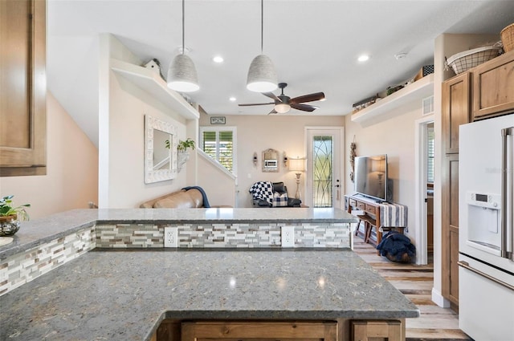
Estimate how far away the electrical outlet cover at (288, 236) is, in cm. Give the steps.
Opposite edges: (287, 225), (287, 247)
Physical span ≈ 12.7 cm
Span in the image = 247 - 225 = 22 px
Focal length ≈ 260 px
Depth = focal length · physical span / span in the image = 260 · 12.7 / 22 = 150.1 cm
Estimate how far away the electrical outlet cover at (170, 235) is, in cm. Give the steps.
Opposite edges: (171, 226), (171, 247)
Physical span ≈ 12.2 cm
Span in the image = 247 - 226 = 21 px
Depth = focal length · physical span / span in the image = 260 · 12.2 / 21 = 151.0 cm
